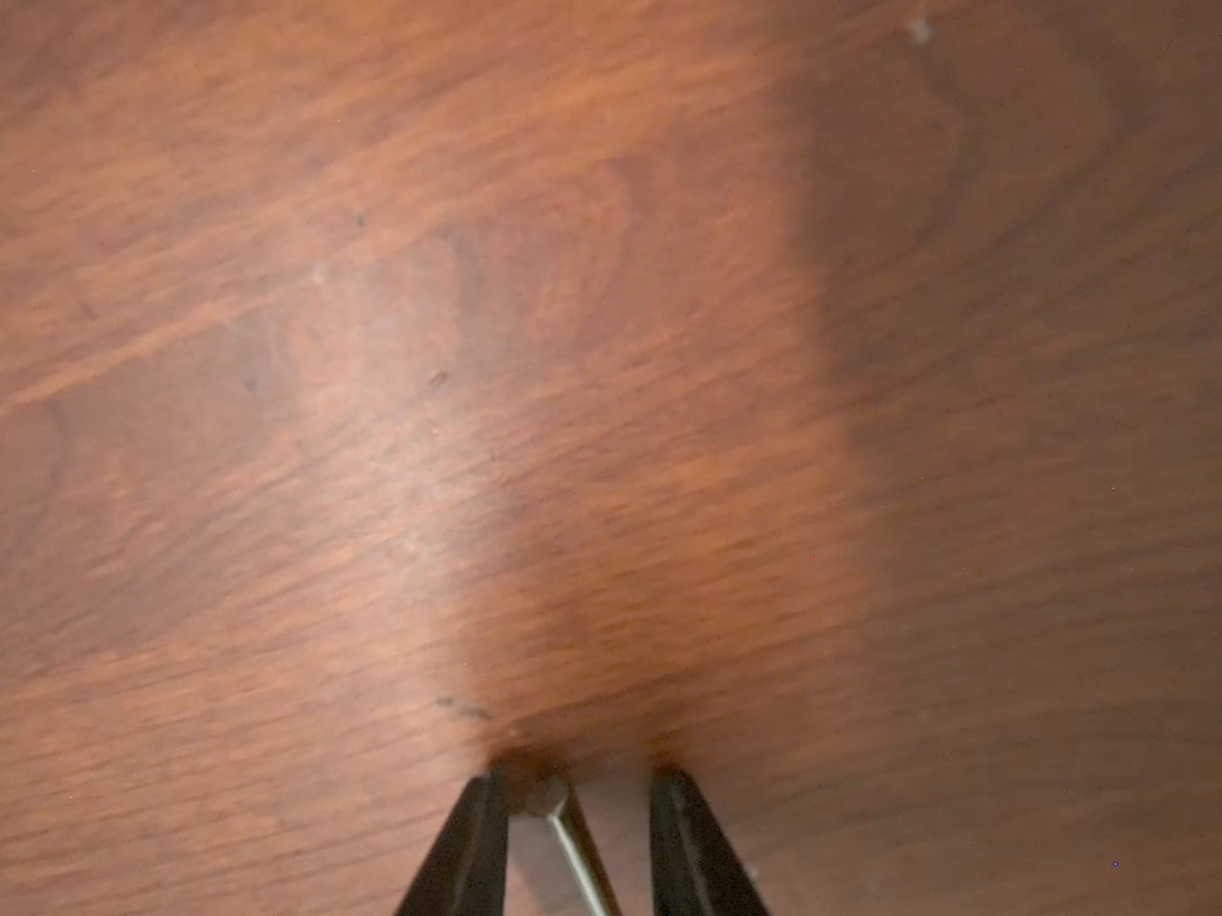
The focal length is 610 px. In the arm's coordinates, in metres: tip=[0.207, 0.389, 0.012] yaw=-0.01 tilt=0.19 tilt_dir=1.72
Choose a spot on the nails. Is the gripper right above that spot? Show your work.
Nails: at (582, 865)
Going straight down, the gripper lands at: (596, 819)
Offset right in the picture ≈ -0.002 m
Offset up in the picture ≈ -0.005 m
Picture right, in the arm's axes = (cos(yaw), sin(yaw)) = (cos(-0.01), sin(-0.01)) = (1.000, -0.010)
Picture up, in the arm's axes = (-sin(yaw), cos(yaw)) = (0.010, 1.000)
Move = offset right × picture right + offset up × picture up = -0.002 × (1.000, -0.010) + (-0.005) × (0.010, 1.000) = (-0.002, -0.005) m
New position = tip + move = (0.207, 0.389) + (-0.002, -0.005) = (0.205, 0.384) m
Distance to move = √((-0.002)² + (-0.005)²) = 0.005 m
Lined up (within 0.02 m)? 0.005 < 0.02, so yes
